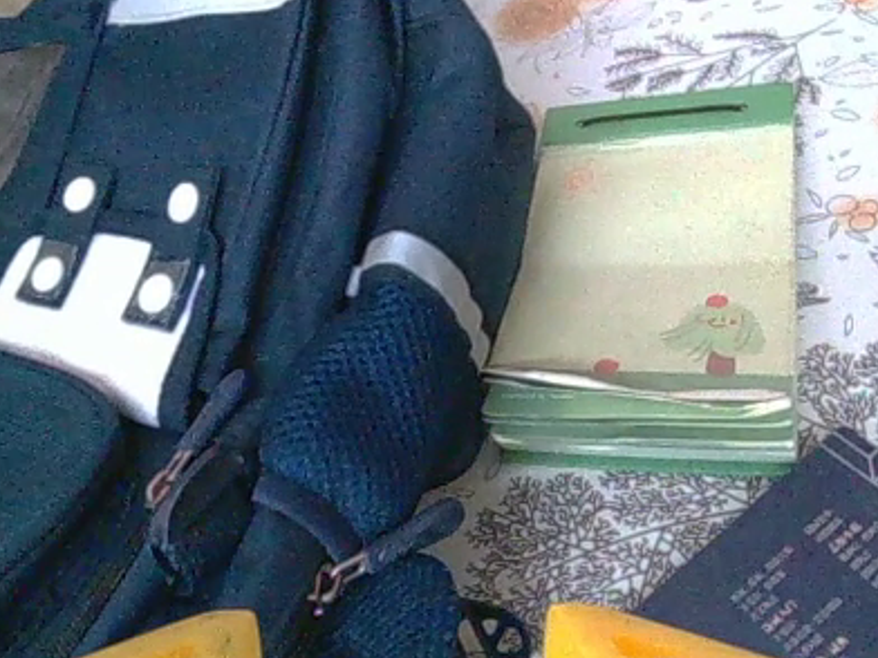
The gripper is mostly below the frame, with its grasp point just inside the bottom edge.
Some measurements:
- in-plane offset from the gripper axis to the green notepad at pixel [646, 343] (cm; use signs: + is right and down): 7.9, 5.1
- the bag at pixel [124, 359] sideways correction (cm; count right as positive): -8.9
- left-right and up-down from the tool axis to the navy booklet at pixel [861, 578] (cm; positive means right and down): 12.0, 8.4
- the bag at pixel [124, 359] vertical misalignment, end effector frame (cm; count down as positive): 6.5
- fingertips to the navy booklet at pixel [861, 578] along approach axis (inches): 4.1
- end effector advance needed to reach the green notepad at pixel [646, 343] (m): 0.171
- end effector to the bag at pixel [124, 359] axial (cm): 19.0
